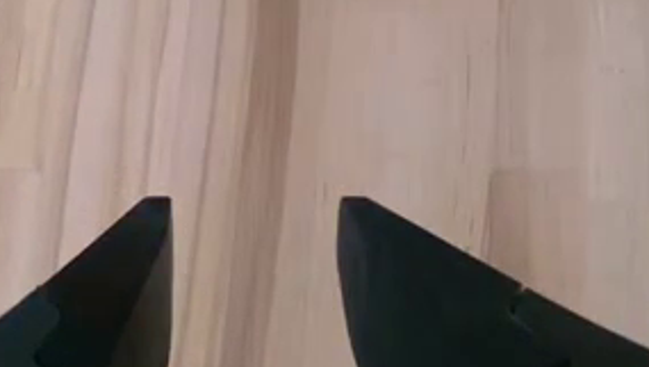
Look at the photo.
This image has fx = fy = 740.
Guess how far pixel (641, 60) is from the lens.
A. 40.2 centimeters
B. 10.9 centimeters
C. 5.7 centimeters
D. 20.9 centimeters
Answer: A
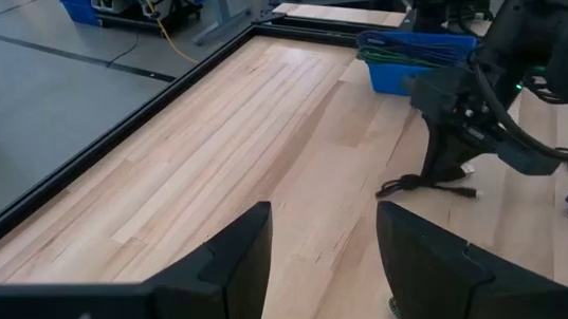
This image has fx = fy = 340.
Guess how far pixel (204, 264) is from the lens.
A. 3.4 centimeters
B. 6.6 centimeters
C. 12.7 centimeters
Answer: B
